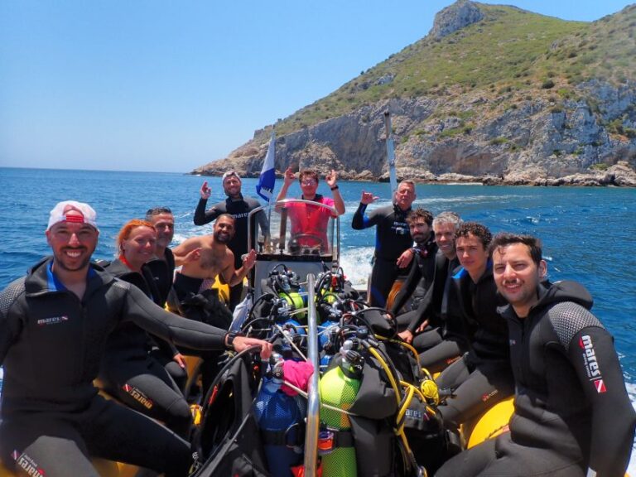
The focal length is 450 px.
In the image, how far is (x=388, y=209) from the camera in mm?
6168

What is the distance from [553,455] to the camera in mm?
2229

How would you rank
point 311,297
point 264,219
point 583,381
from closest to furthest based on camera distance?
point 583,381
point 311,297
point 264,219

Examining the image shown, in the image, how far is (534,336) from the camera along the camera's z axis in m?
2.30

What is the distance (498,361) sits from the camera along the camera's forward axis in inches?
133

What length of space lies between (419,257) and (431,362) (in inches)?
54.5

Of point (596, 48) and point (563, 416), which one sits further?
point (596, 48)

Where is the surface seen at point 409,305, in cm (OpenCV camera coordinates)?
(121, 88, 591)

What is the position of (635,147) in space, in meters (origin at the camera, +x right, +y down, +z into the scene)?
(39.55, -11.29, 55.53)

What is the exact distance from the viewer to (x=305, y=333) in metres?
3.45

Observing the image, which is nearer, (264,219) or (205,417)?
(205,417)

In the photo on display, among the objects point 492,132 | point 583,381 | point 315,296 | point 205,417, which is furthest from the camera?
point 492,132

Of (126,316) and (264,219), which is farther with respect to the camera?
(264,219)

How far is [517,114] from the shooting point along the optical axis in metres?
62.6

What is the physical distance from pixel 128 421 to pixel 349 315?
5.10 feet

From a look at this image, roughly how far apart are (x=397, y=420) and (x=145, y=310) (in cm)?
159

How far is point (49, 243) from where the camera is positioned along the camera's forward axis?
7.47 feet

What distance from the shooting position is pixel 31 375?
88.3 inches

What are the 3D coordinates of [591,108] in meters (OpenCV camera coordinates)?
(36.04, -17.07, 58.72)

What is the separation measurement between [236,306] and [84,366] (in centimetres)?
313

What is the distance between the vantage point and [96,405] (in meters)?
2.45

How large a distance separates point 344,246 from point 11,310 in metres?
14.0

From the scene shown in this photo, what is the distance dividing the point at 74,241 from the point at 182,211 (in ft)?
91.7
